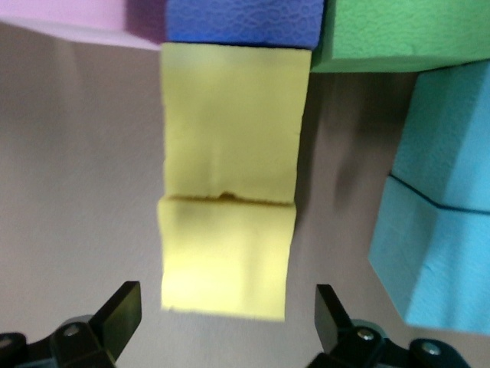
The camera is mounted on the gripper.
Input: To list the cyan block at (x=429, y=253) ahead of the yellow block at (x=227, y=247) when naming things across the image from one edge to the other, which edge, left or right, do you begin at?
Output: right
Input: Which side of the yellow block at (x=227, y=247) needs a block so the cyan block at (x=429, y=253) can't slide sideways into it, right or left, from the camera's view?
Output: right
